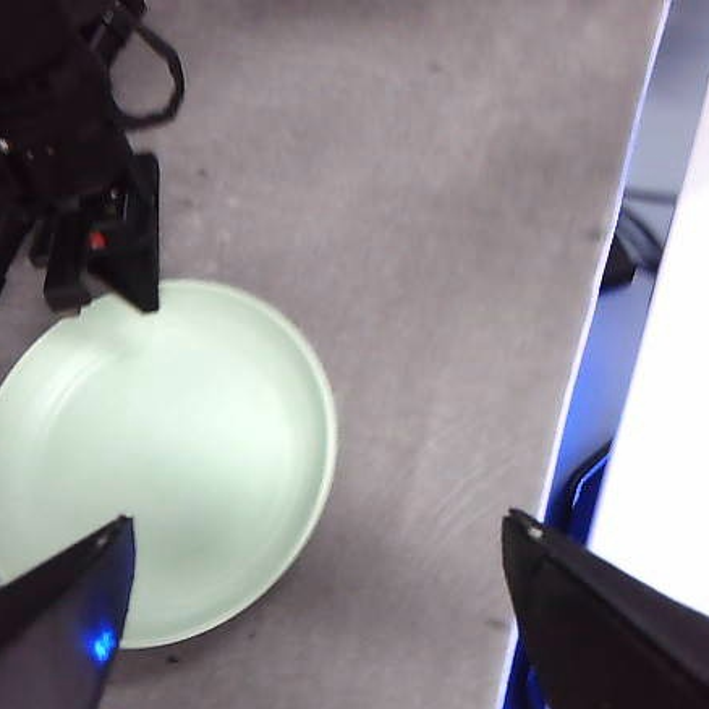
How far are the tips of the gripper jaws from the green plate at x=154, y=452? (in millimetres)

around 291 mm

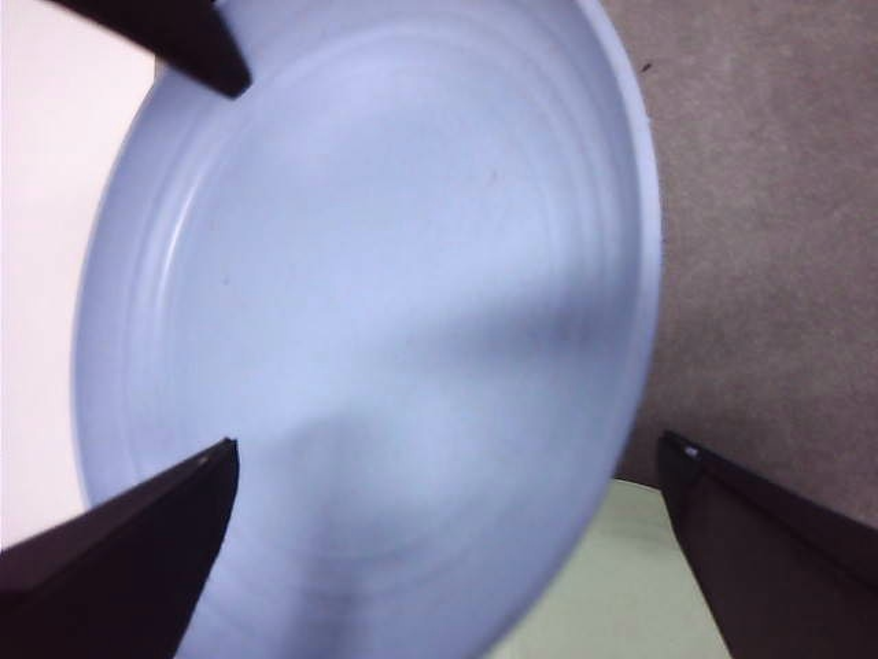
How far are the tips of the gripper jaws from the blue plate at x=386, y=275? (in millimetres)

around 79 mm

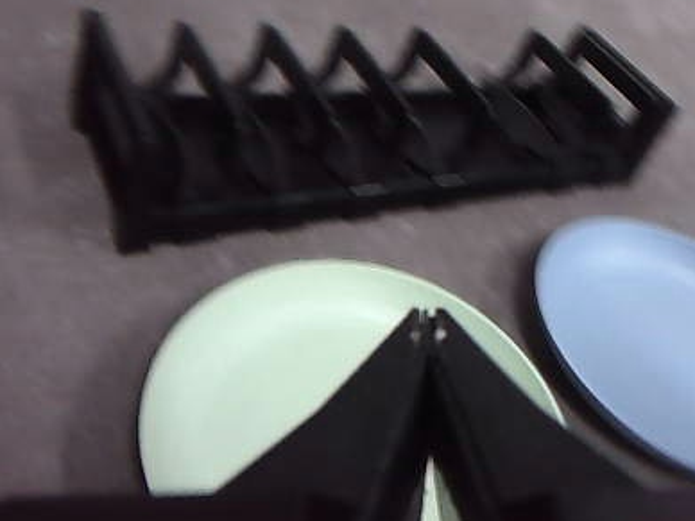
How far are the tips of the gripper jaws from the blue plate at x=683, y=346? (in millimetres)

around 430 mm

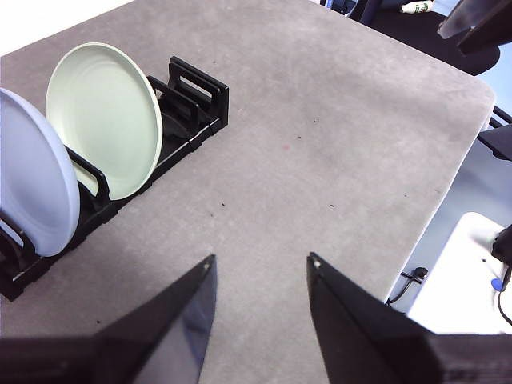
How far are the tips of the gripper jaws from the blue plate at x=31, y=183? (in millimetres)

around 409 mm

